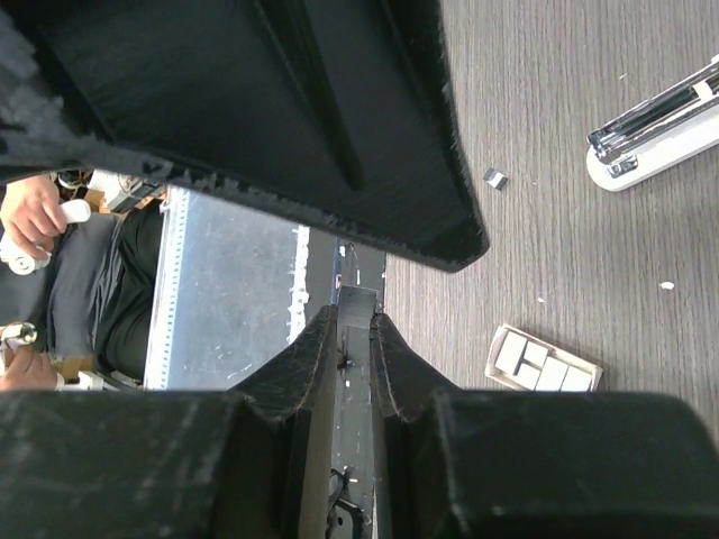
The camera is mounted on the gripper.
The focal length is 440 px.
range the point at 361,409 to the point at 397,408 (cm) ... 29
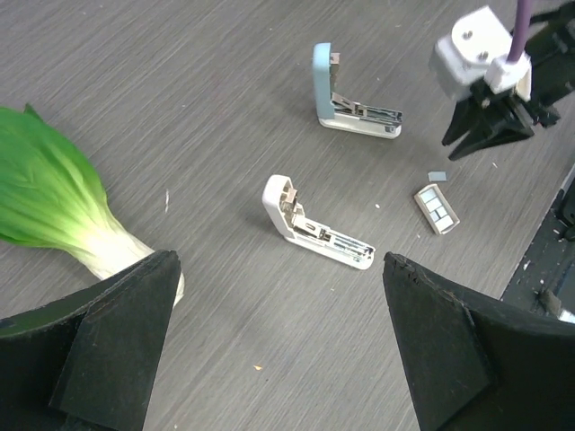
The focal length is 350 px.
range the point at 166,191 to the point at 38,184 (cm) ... 12
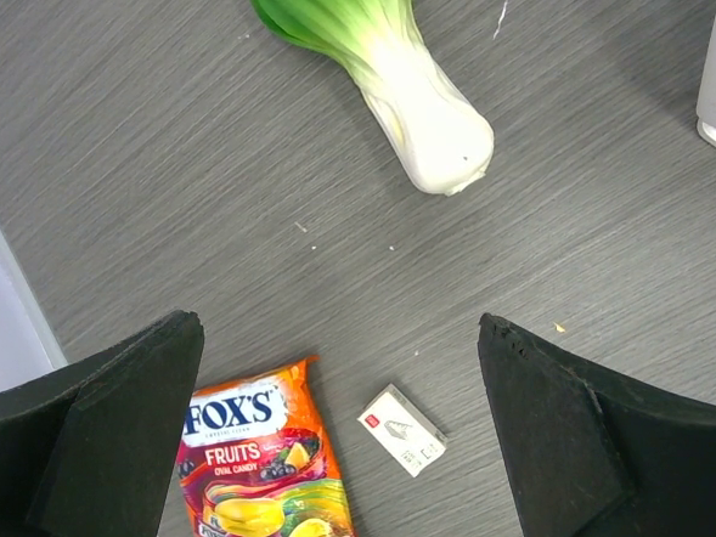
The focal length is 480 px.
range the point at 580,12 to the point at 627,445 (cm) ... 29
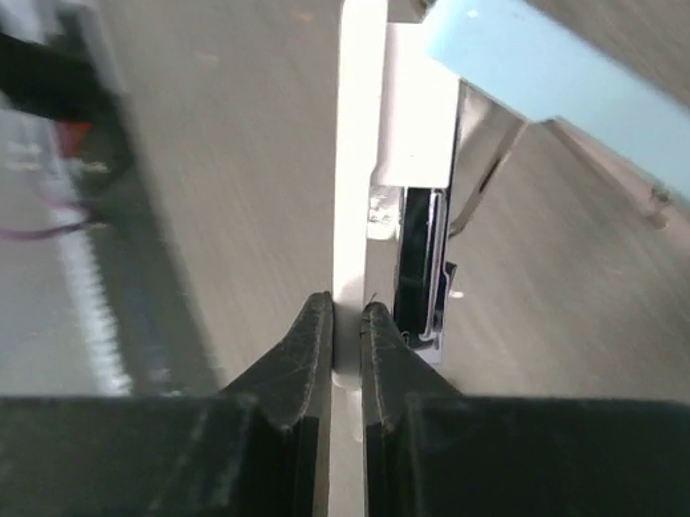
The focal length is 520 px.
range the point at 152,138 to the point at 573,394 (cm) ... 37
